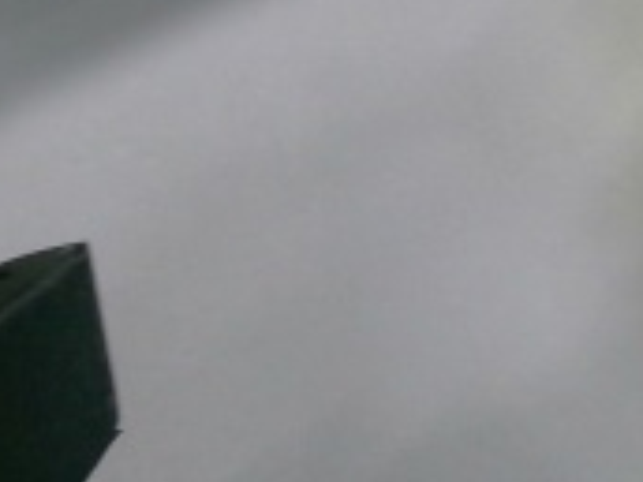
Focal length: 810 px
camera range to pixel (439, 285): 14.9 cm
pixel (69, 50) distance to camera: 18.5 cm
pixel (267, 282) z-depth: 15.2 cm
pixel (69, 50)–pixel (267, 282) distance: 7.3 cm
